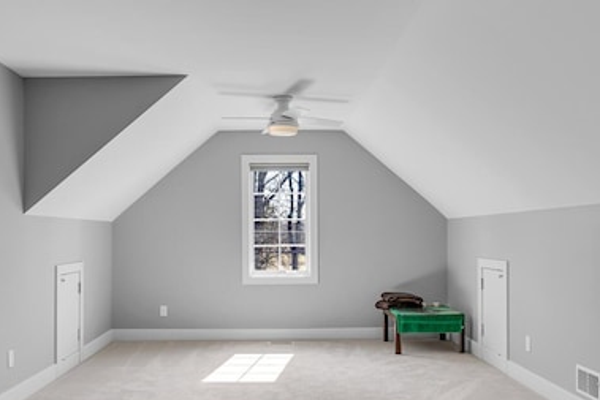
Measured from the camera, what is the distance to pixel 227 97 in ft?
16.6

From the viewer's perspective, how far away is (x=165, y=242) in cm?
660

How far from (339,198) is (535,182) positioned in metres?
2.94

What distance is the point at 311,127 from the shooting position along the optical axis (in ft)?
21.4

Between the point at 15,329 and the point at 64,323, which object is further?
the point at 64,323

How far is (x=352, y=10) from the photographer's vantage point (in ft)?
10.4

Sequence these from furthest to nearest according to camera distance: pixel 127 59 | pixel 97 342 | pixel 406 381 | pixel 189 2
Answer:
pixel 97 342 > pixel 406 381 > pixel 127 59 > pixel 189 2

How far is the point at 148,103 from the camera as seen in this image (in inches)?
174

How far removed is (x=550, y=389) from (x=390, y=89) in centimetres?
244

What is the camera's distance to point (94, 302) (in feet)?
19.4

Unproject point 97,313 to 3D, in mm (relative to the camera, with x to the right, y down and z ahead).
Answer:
(-2084, 1173, 6016)

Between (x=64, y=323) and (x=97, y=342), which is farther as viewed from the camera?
(x=97, y=342)

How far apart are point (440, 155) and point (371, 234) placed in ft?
6.18

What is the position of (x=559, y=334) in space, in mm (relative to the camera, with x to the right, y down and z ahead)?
(1768, 920, 4060)

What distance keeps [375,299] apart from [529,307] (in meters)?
2.28

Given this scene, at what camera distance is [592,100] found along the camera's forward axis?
276cm

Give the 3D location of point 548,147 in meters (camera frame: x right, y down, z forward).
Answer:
(1.42, -0.29, 3.46)

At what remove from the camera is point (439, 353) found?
5.81 m

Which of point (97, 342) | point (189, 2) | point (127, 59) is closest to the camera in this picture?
point (189, 2)

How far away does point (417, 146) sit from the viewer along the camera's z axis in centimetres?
524

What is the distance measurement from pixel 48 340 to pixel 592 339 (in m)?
3.99

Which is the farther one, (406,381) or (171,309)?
(171,309)

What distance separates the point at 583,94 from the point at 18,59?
3397mm
